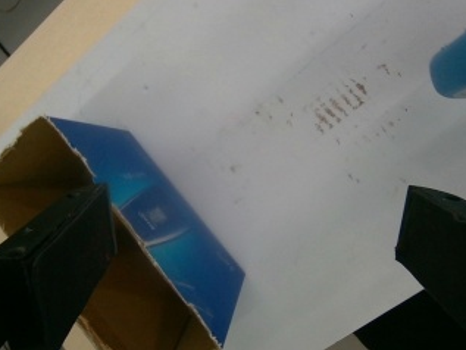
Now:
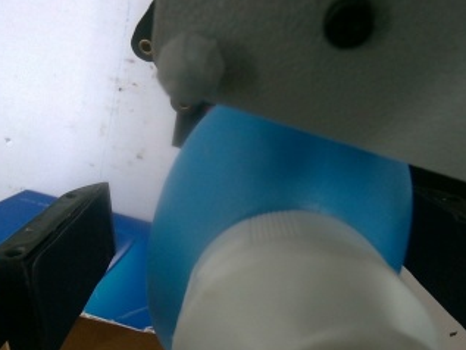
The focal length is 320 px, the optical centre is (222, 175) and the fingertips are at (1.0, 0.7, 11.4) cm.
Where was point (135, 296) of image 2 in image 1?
[186, 271]
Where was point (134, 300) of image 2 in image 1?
[184, 275]
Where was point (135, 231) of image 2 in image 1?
[192, 223]
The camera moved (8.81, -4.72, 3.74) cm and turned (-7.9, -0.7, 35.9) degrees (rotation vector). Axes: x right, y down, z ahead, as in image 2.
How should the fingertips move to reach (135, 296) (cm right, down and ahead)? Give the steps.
Same point in image 1: (186, 271)
Lens distortion: small
With the camera's turn undone = (186, 271) rotated by (7.9, 0.7, -35.9) degrees = (239, 229)
Shift in x = 239 - 135 = 104 px
Pixels from centre = 239 - 222 = 17 px
Depth = (focal length * move right - pixels from centre * move ahead) / shift = (320 * 8.81 - 17 * 3.74) / 104 = (2819.2 - 63.58) / 104 = 2755.62 / 104 = 26.5 cm
Right of the camera = (x - centre x) * depth / focal length = (135 - 222) * 26.5 / 320 = -7.2 cm
Down from the camera = (y - centre y) * depth / focal length = (296 - 175) * 26.5 / 320 = 10.0 cm
From the fingertips = (right, down, depth) - fingertips = (-7.2, 10.0, 26.5) - (1.0, 0.7, 11.4) = (-8.2, 9.3, 15.1) cm
Between the fingers? no
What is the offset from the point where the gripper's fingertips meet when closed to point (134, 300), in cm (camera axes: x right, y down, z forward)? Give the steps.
Same point in image 1: (184, 275)
Lens distortion: small
With the camera's turn undone = (184, 275) rotated by (7.9, 0.7, -35.9) degrees = (239, 233)
Shift in x = 239 - 134 = 105 px
Pixels from centre = 239 - 222 = 17 px
Depth = (focal length * move right - pixels from centre * move ahead) / shift = (320 * 8.81 - 17 * 3.74) / 105 = (2819.2 - 63.58) / 105 = 2755.62 / 105 = 26.2 cm
Right of the camera = (x - centre x) * depth / focal length = (134 - 222) * 26.2 / 320 = -7.2 cm
Down from the camera = (y - centre y) * depth / focal length = (300 - 175) * 26.2 / 320 = 10.2 cm
From the fingertips = (right, down, depth) - fingertips = (-7.2, 10.2, 26.2) - (1.0, 0.7, 11.4) = (-8.2, 9.5, 14.8) cm
Between the fingers? no
